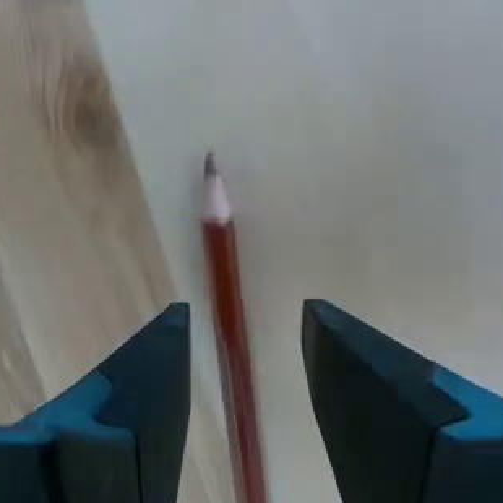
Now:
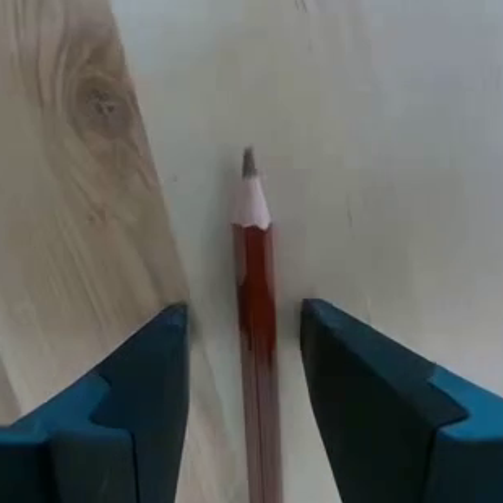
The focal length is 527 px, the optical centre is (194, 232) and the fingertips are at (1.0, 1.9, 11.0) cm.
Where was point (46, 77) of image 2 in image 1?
[51, 105]
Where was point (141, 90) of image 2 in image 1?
[123, 110]
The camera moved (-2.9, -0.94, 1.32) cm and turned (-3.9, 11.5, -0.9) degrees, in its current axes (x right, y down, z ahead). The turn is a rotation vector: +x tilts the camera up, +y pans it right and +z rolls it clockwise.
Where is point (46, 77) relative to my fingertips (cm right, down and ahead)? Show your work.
In image 1: (51, 105)
Lens distortion: small
With the camera's turn undone = (51, 105) rotated by (3.9, -11.5, 0.9) degrees = (-73, 51)
Disparity in x = -73 − 46 = -119 px
Pixels from centre = -73 − 194 = -267 px
Depth = (focal length × move right − pixels from centre × move ahead) ÷ disparity = (527 × (-2.9) − (-267) × 1.32) ÷ (-119) = (-1528.3 − (-352.44)) ÷ (-119) = -1175.86 ÷ (-119) = 9.9 cm
Right of the camera = (x − centre x) × depth ÷ focal length = (46 − 194) × 9.9 ÷ 527 = -2.8 cm
Down from the camera = (y − centre y) × depth ÷ focal length = (77 − 232) × 9.9 ÷ 527 = -2.9 cm
From the fingertips = (right, down, depth) − fingertips = (-2.8, -2.9, 9.9) − (1.0, 1.9, 11.0) = (-3.8, -4.8, -1.1) cm
If I closed now, would that point be between the fingertips? no
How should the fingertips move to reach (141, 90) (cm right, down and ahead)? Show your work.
In image 1: (123, 110)
Lens distortion: small
With the camera's turn undone = (123, 110) rotated by (3.9, -11.5, 0.9) degrees = (11, 62)
Disparity in x = 11 − 141 = -130 px
Pixels from centre = 11 − 194 = -183 px
Depth = (focal length × move right − pixels from centre × move ahead) ÷ disparity = (527 × (-2.9) − (-183) × 1.32) ÷ (-130) = (-1528.3 − (-241.56)) ÷ (-130) = -1286.74 ÷ (-130) = 9.9 cm
Right of the camera = (x − centre x) × depth ÷ focal length = (141 − 194) × 9.9 ÷ 527 = -1.0 cm
Down from the camera = (y − centre y) × depth ÷ focal length = (90 − 232) × 9.9 ÷ 527 = -2.7 cm
From the fingertips = (right, down, depth) − fingertips = (-1.0, -2.7, 9.9) − (1.0, 1.9, 11.0) = (-2.0, -4.6, -1.1) cm
If I closed now, would that point be between the fingertips? no
